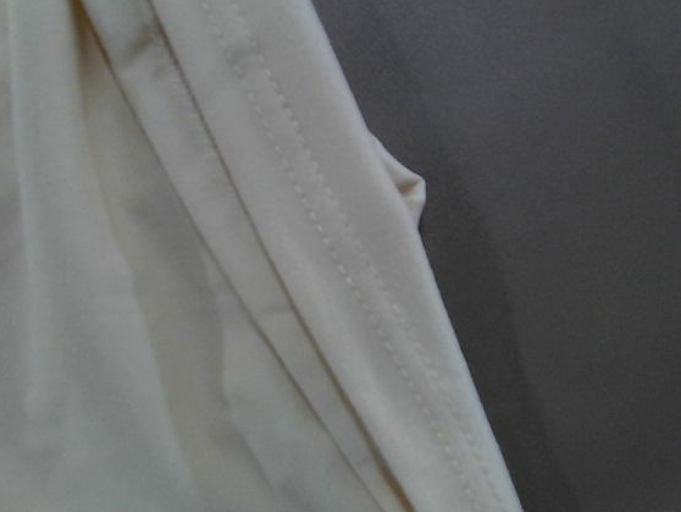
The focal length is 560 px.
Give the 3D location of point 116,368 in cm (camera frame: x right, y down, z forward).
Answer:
(-5.4, 2.7, 13.8)

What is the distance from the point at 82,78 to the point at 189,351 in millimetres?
72

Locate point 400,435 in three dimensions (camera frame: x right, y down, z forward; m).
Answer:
(0.014, 0.042, 0.133)

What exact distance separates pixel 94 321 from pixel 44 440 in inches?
1.39

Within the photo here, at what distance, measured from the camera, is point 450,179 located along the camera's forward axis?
14.8cm

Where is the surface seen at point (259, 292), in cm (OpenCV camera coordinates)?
(-2.0, 0.9, 13.8)

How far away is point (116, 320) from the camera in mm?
138

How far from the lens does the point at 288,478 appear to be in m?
0.140

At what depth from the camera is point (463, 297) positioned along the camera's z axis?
148 mm

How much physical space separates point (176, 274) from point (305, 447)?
0.053m

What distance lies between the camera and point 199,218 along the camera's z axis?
14.0 cm

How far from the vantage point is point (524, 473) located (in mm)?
147

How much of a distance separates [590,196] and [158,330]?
11.5 centimetres

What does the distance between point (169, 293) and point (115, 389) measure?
26mm

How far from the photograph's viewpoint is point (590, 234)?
145mm

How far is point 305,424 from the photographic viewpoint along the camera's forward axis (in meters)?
0.140

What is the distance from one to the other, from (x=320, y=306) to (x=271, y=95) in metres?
0.052

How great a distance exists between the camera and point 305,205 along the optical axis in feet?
0.443
